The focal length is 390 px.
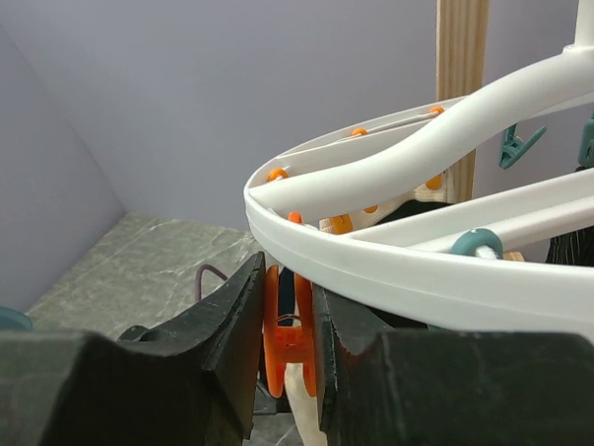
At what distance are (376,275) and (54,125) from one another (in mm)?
1038

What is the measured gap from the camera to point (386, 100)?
559mm

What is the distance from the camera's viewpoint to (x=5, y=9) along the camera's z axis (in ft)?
2.532

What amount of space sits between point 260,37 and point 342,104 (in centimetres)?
16.0

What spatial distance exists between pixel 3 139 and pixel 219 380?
3.238 feet

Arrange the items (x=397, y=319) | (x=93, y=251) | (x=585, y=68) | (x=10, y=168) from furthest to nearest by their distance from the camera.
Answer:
(x=93, y=251) > (x=10, y=168) > (x=585, y=68) > (x=397, y=319)

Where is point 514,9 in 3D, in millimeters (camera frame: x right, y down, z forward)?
(240, -235, 414)

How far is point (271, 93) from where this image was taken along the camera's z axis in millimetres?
637

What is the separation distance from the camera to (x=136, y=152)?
0.907m

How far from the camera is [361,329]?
0.079 m

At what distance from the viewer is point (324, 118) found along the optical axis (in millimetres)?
625

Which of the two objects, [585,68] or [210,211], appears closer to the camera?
[585,68]

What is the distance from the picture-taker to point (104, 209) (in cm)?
106.2

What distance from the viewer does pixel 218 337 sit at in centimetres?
7.8

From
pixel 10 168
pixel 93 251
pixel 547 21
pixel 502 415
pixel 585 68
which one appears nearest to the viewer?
pixel 502 415

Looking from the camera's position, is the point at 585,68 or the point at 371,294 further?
the point at 585,68

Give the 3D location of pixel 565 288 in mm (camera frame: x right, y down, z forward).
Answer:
(54, 13, 76)

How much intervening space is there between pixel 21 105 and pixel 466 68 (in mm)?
909

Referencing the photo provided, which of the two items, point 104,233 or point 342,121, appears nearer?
point 342,121

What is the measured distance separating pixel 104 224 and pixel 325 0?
0.845 metres

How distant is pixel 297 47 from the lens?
1.856 feet

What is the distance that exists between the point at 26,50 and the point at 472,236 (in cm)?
103.3

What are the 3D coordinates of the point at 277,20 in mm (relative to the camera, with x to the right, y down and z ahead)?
(-29, -293, 550)
